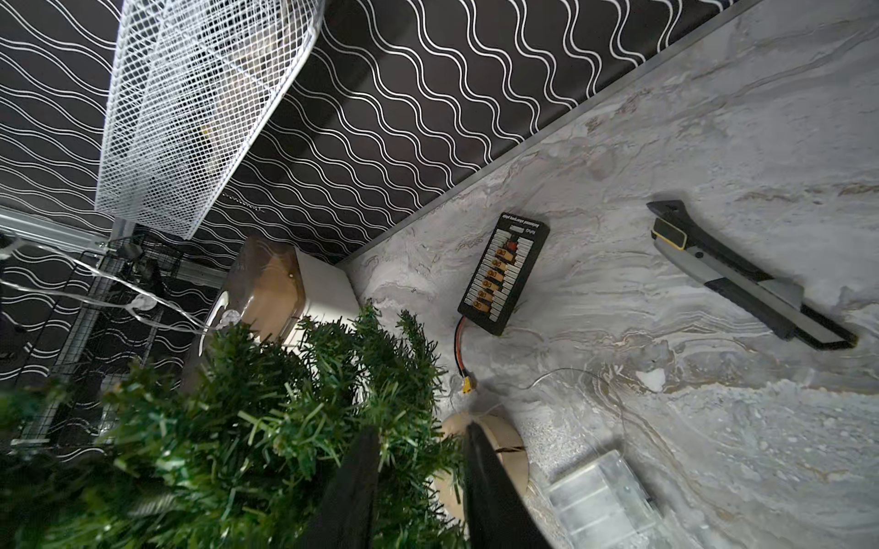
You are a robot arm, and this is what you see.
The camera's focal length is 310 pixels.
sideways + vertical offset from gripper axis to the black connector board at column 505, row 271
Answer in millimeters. 99 mm right, 91 mm down
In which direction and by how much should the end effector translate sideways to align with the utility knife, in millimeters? 248 mm right
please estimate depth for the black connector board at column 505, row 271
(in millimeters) Approx. 395 mm
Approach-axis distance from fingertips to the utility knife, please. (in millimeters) Approx. 154 mm
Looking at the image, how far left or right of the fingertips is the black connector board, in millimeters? 99 mm right
